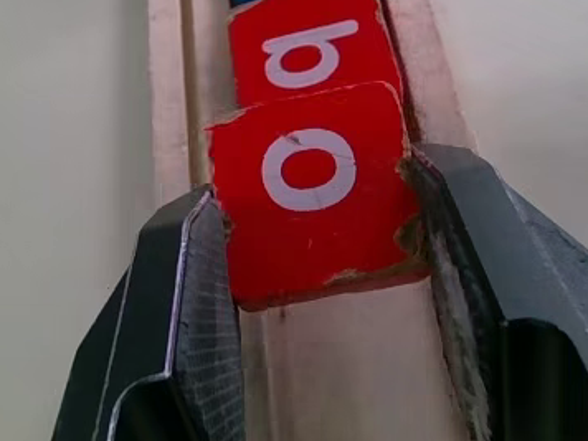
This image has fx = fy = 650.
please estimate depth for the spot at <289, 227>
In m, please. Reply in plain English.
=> Roughly 0.098 m.
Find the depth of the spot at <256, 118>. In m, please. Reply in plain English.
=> 0.103 m.
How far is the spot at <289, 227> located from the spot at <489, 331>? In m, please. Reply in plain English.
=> About 0.039 m apart.
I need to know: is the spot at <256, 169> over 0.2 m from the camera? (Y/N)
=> N
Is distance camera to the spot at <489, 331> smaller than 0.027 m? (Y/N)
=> N
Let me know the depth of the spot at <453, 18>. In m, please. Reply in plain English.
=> Roughly 0.142 m.
